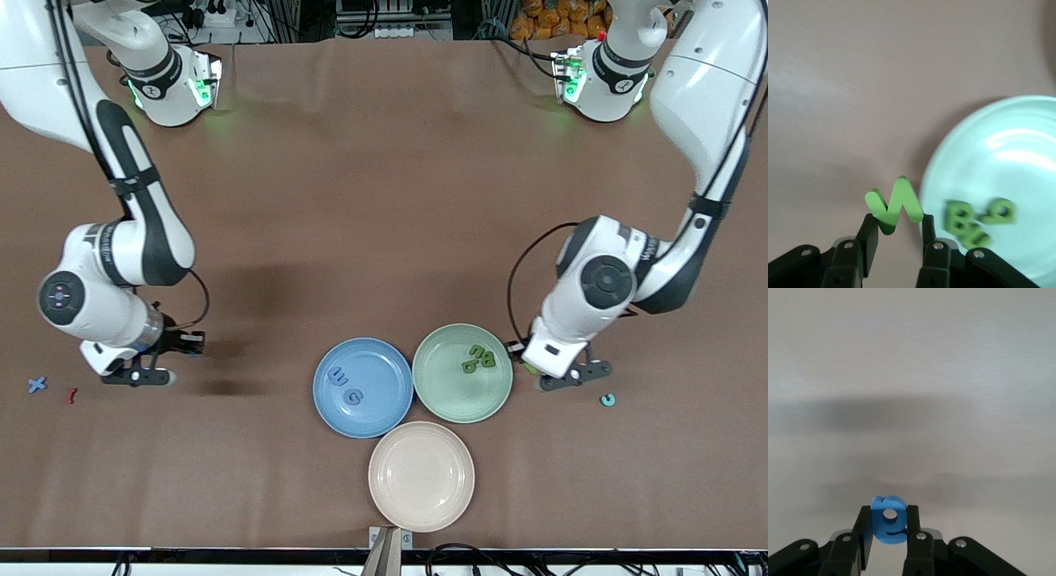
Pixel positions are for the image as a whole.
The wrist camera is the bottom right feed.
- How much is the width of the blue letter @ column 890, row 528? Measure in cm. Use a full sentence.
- A gripper closing on the blue letter @ column 890, row 528 needs an opening of about 2.2 cm.
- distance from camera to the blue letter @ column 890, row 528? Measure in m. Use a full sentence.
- The blue letter @ column 890, row 528 is at a depth of 0.142 m.
